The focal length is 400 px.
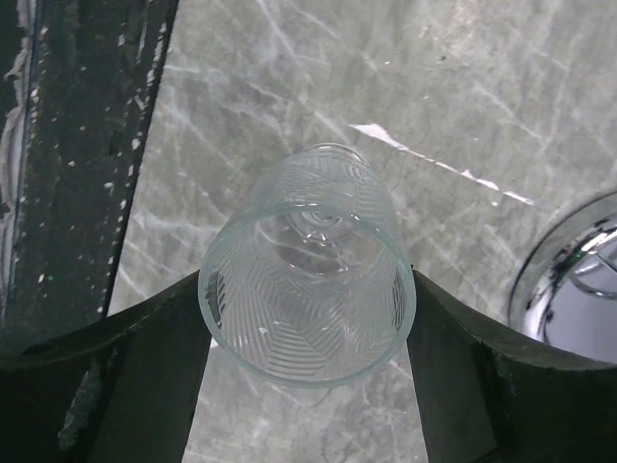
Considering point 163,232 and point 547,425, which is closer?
point 547,425

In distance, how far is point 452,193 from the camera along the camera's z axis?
0.723 feet

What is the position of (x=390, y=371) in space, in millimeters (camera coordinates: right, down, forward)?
(57, 97, 275)

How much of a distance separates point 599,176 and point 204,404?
30.0 centimetres

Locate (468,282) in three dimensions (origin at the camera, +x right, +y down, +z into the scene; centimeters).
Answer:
(9.8, 3.1, 24.1)

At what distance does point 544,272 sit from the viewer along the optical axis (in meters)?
0.220

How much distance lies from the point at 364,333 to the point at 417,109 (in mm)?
123

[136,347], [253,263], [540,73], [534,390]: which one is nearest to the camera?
[534,390]

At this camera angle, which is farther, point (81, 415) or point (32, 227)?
point (32, 227)

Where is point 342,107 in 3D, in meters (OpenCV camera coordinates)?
(0.018, -0.065, 0.207)

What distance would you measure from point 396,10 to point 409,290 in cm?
14.0

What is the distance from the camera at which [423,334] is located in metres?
0.115

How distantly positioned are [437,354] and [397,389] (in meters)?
0.199

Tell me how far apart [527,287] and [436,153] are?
9.8 centimetres

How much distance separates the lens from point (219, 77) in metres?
0.208

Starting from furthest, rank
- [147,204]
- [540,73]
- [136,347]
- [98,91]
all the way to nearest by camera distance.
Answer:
[147,204], [98,91], [540,73], [136,347]

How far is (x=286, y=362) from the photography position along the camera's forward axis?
136 mm

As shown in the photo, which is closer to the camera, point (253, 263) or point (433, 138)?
point (253, 263)

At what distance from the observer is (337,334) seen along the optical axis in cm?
14.8

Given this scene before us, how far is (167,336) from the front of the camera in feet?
0.347

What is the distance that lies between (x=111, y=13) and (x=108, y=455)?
0.664 feet

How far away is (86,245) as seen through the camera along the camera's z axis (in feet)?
0.834

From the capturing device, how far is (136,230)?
0.815ft
